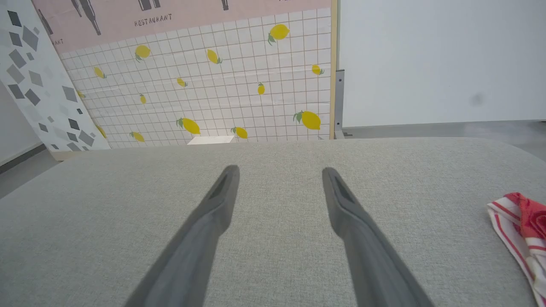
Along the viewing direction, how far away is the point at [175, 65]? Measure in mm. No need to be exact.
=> About 905 millimetres
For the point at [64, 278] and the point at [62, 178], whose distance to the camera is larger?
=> The point at [62, 178]
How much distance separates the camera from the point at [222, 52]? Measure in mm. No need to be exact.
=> About 849 millimetres
